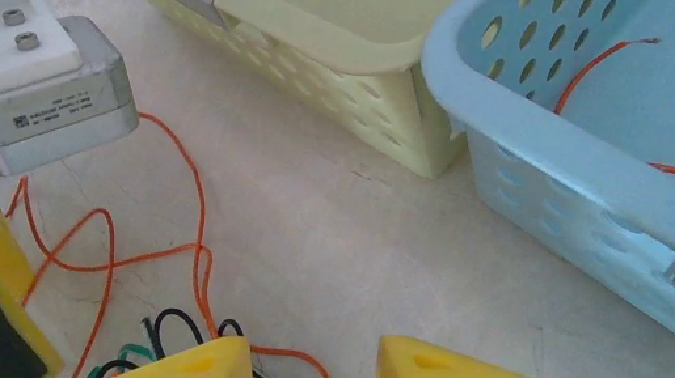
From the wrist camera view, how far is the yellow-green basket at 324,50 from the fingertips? Approximately 7.2cm
